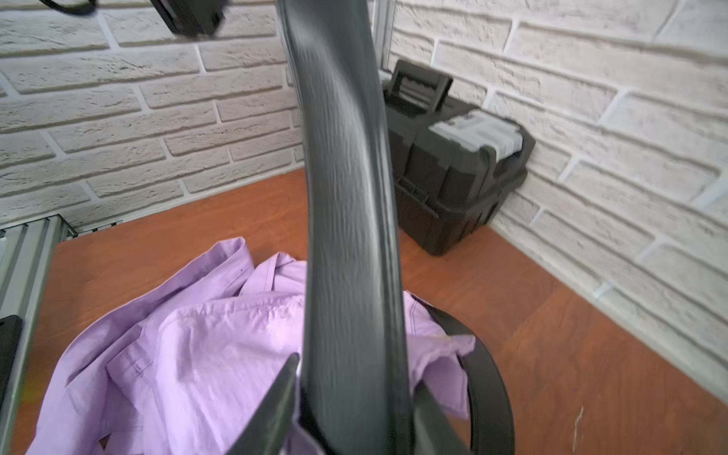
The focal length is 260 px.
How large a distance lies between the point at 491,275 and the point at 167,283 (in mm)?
488

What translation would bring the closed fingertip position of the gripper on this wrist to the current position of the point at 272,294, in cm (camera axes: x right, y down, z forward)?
(-9.6, 3.0, 21.6)

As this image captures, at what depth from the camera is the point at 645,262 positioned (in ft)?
1.193

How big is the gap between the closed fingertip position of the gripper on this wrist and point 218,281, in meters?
0.323

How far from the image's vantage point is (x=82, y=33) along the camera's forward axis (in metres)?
0.385

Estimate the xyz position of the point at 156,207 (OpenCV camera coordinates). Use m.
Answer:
(-0.442, -0.034, 0.581)

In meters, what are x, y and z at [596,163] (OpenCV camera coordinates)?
(0.354, -0.080, 0.367)

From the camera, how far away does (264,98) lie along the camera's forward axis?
591mm

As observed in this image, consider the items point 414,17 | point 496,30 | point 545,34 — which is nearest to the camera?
point 545,34

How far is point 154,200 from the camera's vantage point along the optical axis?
569 millimetres

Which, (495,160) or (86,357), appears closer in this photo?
(86,357)

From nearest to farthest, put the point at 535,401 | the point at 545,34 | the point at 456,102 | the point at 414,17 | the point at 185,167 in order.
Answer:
the point at 535,401 → the point at 545,34 → the point at 456,102 → the point at 414,17 → the point at 185,167

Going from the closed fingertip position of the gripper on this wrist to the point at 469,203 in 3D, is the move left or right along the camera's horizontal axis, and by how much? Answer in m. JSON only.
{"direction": "right", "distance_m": 0.174}

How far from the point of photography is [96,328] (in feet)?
0.907

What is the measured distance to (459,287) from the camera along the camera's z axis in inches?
16.42

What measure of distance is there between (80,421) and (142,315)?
0.103 metres

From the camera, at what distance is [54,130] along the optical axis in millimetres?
425

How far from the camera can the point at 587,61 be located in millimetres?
336

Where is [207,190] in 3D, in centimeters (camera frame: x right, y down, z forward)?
(-35.4, -7.7, 63.0)

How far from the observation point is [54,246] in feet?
1.455

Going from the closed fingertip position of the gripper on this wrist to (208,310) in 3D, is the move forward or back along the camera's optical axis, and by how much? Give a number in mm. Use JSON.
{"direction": "forward", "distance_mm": 173}

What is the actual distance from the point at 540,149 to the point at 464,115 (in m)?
0.131

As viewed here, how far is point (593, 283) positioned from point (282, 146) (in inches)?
27.65

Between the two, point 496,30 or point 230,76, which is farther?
point 230,76

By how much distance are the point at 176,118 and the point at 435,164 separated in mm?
510

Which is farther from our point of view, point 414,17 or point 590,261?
point 414,17
